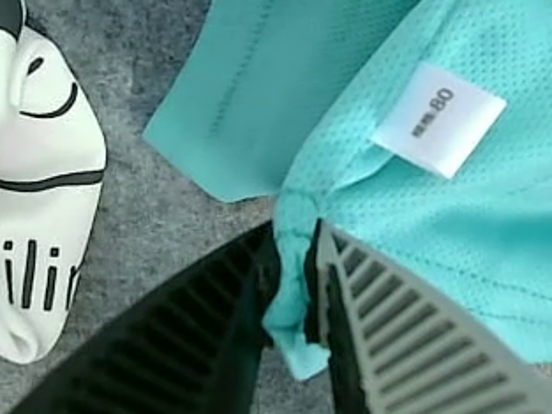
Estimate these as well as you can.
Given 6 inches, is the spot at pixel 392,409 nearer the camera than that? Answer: Yes.
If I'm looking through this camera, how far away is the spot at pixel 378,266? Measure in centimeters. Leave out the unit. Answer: 11.9
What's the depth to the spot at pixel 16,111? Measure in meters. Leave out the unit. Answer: 0.194
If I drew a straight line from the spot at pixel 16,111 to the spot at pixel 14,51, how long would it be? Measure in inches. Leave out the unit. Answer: 0.6
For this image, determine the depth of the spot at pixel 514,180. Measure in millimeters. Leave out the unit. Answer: 153
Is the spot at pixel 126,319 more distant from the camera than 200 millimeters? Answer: No.
